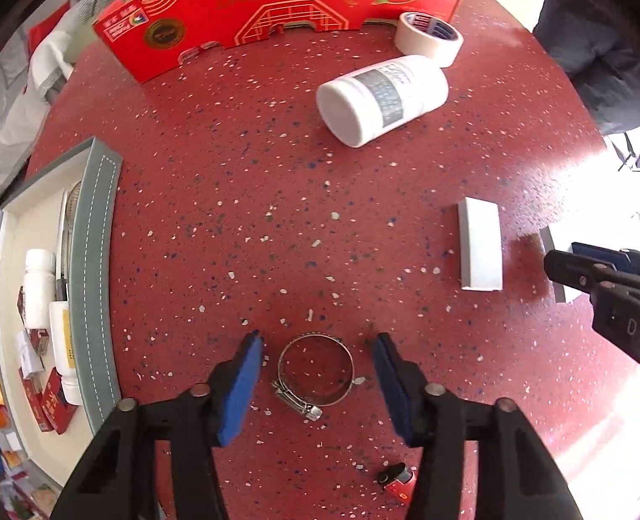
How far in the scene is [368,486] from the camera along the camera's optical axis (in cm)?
10.4

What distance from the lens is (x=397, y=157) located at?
13.1 centimetres

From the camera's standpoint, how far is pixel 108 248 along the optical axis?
4.88 inches

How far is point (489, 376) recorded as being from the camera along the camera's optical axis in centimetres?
11.3

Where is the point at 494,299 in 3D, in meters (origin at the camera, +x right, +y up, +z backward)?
(0.097, -0.020, -0.119)

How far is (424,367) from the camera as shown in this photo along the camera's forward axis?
11.5 centimetres

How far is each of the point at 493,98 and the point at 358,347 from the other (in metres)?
0.209

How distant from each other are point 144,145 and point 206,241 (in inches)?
3.68

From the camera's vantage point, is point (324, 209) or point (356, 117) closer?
point (356, 117)

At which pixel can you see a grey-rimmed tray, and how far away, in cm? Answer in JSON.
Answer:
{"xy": [93, 282], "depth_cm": 11.2}

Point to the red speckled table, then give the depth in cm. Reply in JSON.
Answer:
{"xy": [281, 206], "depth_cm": 12.6}

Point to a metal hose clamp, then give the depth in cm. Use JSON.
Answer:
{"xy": [315, 375], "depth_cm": 11.4}

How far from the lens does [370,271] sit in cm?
12.1

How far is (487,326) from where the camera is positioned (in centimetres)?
11.7

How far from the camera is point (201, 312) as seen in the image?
119 mm

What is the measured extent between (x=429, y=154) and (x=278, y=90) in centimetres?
10.1

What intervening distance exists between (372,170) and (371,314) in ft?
0.242

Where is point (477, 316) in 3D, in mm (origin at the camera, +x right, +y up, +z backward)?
(84, -29, -118)
